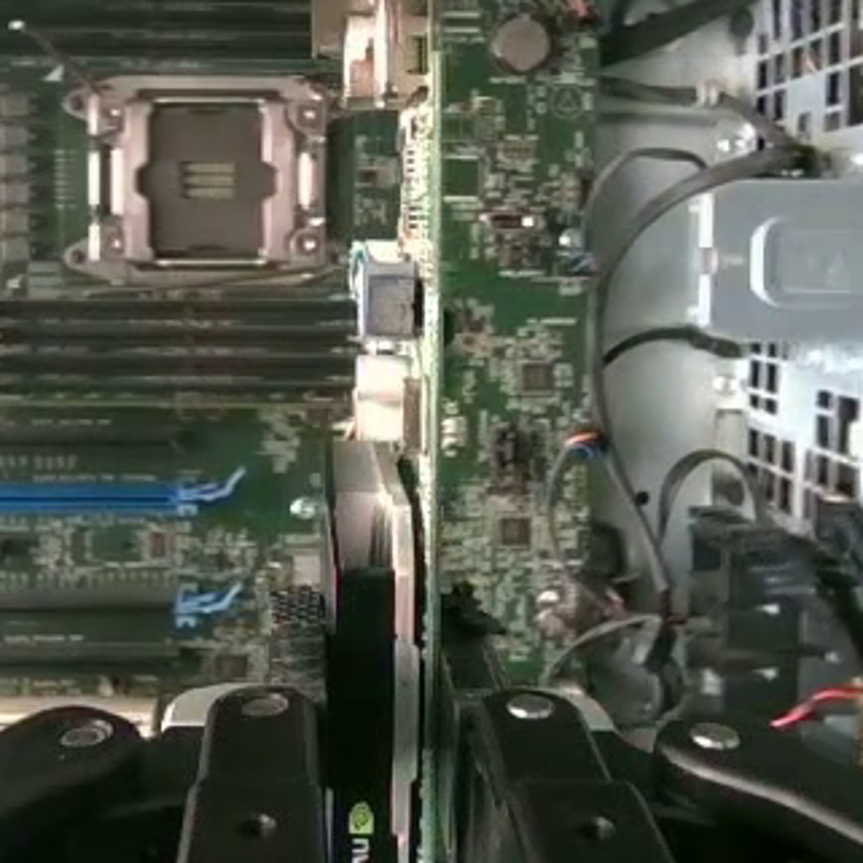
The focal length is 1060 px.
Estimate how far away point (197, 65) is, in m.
0.386
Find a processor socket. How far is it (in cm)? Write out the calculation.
Position in the image: (205, 162)
Edges: (90, 178), (323, 178)
Size in the image = 323 - 90 = 233 px
Real size ~ 8.4 cm
Depth = focal length * real size / size in the image = 1060 * 8.4 / 233 = 38.2 cm
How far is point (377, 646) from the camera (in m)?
0.128
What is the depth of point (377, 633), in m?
0.129
